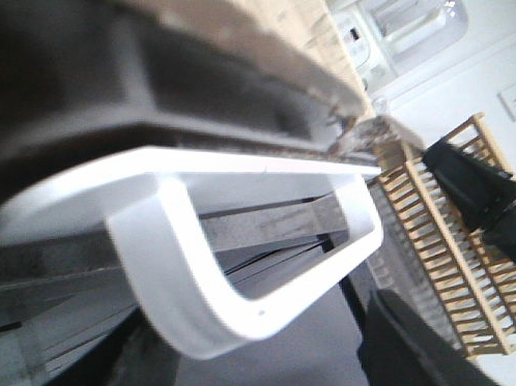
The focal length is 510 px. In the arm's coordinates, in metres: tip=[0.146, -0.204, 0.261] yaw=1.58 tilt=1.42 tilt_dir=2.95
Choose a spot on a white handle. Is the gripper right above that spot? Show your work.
White handle: pixel (189, 299)
Spot straight below the gripper: (276, 323)
Error right in the image ≈ -0.030 m
Error up in the image ≈ -0.018 m, ignoring height (the point only appears above the landing spot because of the viewpoint)
Image right, in the arm's axes = (cos(yaw), sin(yaw)) = (cos(1.58), sin(1.58)) = (-0.009, 1.000)
Image up, in the arm's axes = (-sin(yaw), cos(yaw)) = (-1.000, -0.009)
Move = error right * image right + error up * image up = -0.030 * (-0.009, 1.000) + (-0.018) * (-1.000, -0.009) = (0.018, -0.030) m
New position = tip + move = (0.146, -0.204) + (0.018, -0.030) = (0.164, -0.234) m
Distance to move = sqrt(0.018^2 + (-0.030)^2) = 0.035 m
Lined up (within 0.02 m)? 0.035 >= 0.02, so no
